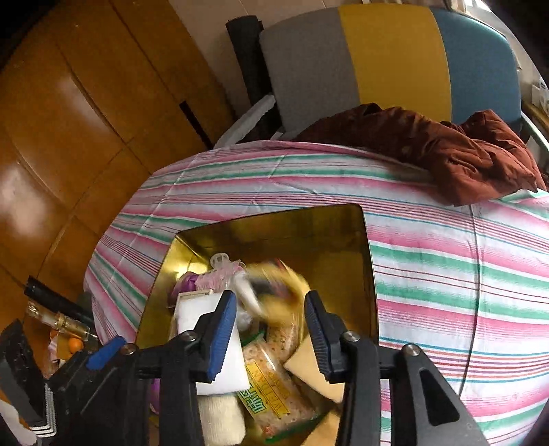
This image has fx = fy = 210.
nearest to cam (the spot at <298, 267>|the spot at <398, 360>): the spot at <398, 360>
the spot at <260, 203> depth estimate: 0.35m
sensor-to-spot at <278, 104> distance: 0.82m
